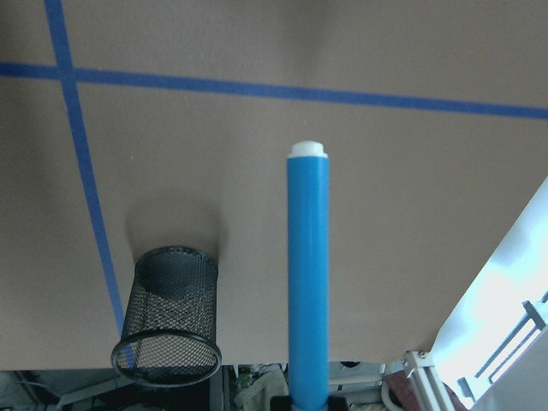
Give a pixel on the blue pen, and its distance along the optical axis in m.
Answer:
(307, 283), 0.132 m

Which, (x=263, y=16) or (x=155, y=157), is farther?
(x=155, y=157)

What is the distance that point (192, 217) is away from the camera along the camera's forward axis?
0.39m

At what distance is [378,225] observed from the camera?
1.354 ft

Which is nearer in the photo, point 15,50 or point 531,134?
point 15,50

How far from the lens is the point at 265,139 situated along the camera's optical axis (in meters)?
0.33

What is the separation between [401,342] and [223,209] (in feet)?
1.29

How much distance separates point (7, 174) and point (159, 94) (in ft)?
0.56

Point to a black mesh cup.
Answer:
(168, 316)

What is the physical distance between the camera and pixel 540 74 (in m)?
0.30

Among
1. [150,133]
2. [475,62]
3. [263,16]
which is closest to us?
[263,16]

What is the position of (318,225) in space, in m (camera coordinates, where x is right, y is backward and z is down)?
(0.015, -0.131, 0.007)

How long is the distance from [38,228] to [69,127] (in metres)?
0.14

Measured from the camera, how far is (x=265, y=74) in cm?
29.0

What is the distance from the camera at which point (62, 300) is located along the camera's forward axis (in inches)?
18.81

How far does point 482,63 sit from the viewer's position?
28.9cm

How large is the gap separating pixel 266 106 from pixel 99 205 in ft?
0.63

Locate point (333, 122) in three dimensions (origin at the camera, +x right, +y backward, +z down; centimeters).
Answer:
(4.8, -32.2, -6.7)

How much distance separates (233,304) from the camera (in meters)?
0.51
